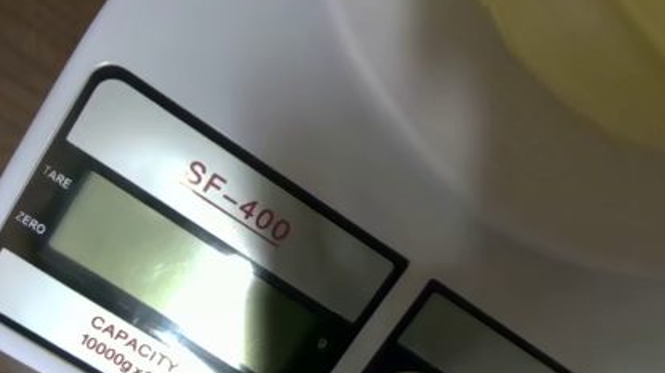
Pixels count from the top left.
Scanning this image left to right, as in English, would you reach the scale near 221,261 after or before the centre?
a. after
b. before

b.

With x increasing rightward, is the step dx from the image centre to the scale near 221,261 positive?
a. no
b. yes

a.

